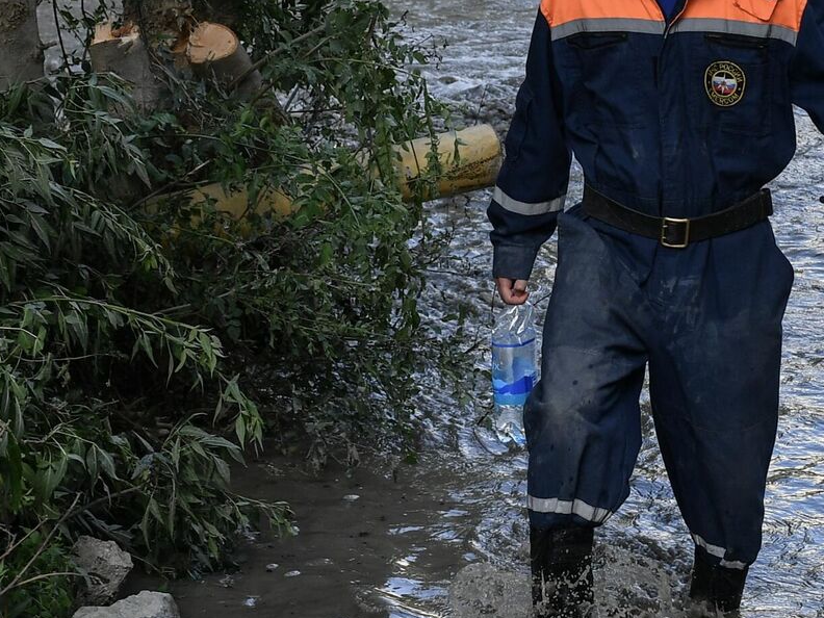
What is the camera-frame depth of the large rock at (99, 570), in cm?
397.9
